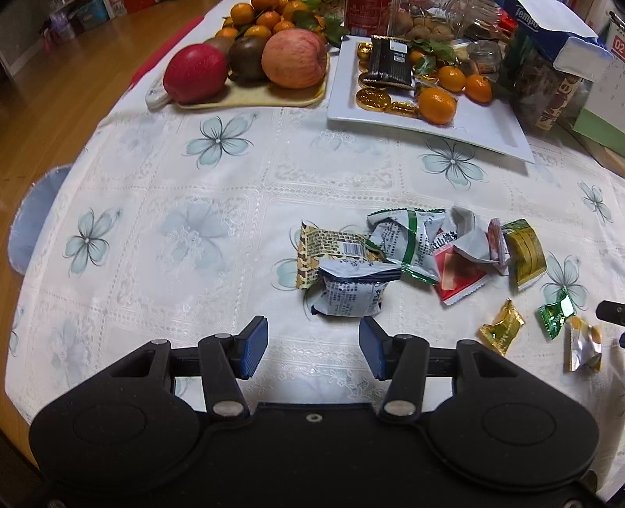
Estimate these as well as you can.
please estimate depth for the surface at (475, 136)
10.6 inches
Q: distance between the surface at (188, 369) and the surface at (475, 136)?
13.1 inches
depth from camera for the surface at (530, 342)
7.8 inches
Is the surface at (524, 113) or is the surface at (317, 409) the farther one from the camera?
the surface at (524, 113)
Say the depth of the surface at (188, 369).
3.7 inches
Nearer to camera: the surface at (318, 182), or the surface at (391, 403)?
the surface at (391, 403)
